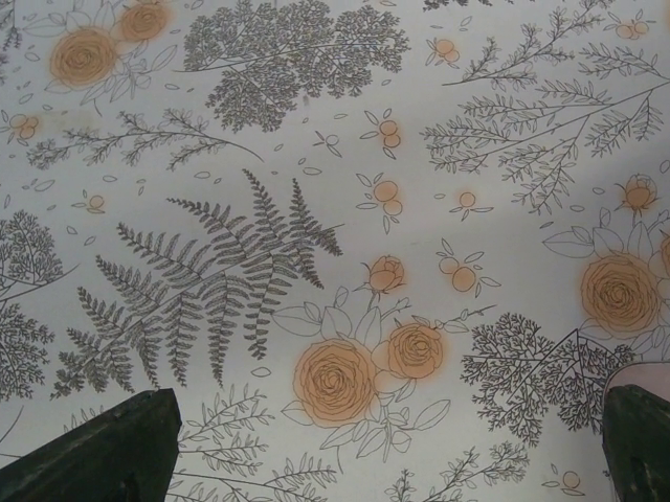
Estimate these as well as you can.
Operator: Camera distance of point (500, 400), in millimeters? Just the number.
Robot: 206
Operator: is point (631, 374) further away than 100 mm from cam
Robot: yes
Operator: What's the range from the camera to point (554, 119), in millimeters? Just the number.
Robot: 236
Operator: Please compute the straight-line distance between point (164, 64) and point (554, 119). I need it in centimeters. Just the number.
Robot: 22.4
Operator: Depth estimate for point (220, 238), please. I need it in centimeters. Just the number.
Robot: 24.2
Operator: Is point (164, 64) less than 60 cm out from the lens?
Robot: yes
